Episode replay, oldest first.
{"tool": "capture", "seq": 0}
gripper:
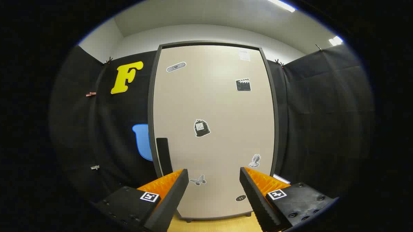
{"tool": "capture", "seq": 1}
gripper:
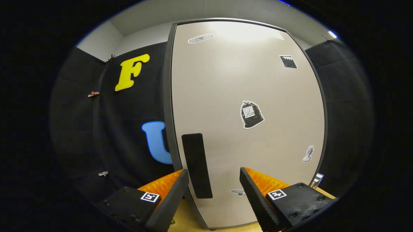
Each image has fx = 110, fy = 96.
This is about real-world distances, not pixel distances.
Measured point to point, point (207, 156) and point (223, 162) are 0.03 meters apart.
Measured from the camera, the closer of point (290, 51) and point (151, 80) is point (290, 51).
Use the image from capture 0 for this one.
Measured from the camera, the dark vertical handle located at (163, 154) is 0.26 meters away.
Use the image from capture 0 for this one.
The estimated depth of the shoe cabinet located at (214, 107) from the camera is 0.28 meters.
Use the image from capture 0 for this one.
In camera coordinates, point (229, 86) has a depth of 0.29 meters.
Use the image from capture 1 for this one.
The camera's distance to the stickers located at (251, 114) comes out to 0.17 meters.
